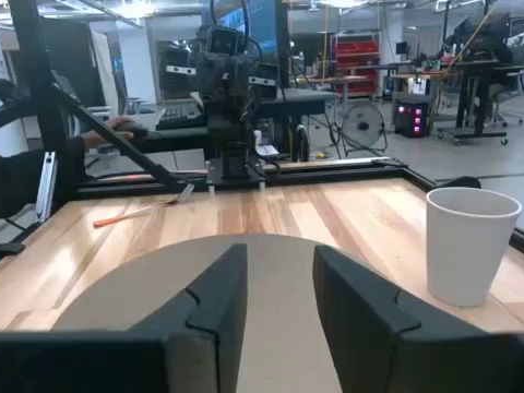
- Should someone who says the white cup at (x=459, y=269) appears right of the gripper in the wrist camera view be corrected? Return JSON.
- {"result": "no"}
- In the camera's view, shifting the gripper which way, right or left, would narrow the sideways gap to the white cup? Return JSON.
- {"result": "right"}
